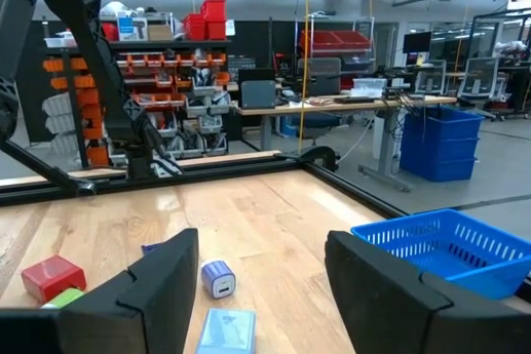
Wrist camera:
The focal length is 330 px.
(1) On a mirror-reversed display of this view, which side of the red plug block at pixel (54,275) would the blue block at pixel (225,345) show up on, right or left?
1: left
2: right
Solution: 1: left
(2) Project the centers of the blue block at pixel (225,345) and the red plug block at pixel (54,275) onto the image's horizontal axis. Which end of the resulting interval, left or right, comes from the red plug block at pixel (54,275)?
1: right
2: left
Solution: 2: left
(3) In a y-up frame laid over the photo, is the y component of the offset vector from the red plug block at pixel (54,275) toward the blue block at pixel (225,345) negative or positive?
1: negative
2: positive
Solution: 1: negative
